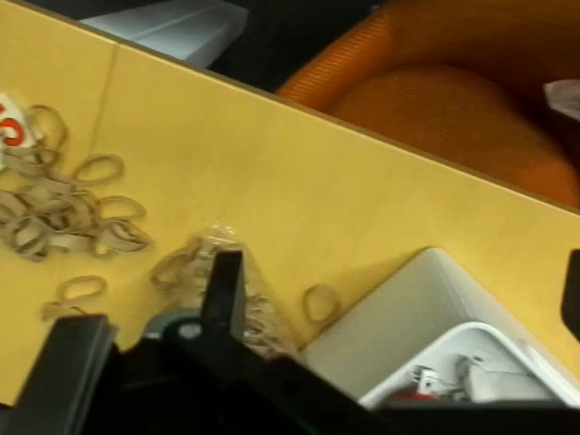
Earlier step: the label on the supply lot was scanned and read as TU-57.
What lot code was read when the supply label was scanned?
The lot code that was read was TU-57.
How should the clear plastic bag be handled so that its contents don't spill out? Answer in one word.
Gently
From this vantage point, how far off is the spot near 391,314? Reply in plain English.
Roughly 53.6 centimeters.
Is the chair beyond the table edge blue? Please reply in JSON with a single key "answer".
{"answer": "no"}
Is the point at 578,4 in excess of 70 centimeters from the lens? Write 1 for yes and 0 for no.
0
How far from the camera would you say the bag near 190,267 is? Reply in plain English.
About 57.8 centimeters from the camera.
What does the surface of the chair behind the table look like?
It has a woven-looking, ribbed fabric texture along its rim.
